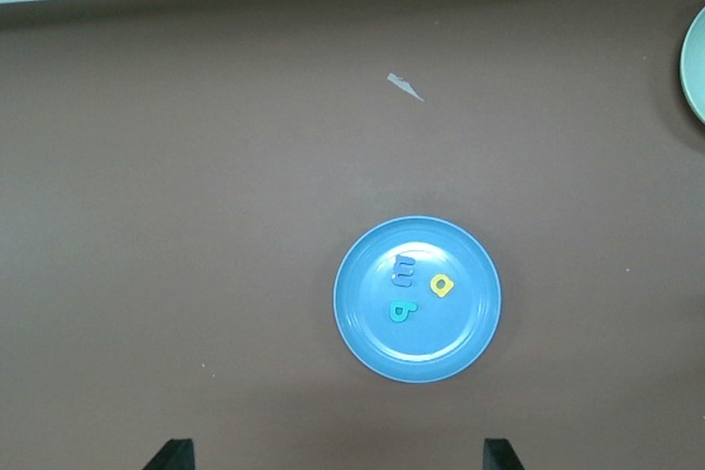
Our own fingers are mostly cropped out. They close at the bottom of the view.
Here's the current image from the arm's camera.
- Along the gripper's forward direction, how far do the fingertips have left to the blue plate seen at 374,335? No need to be exact.
- 43 centimetres.
- left or right of the jaws: the blue plate seen at 374,335
- Right.
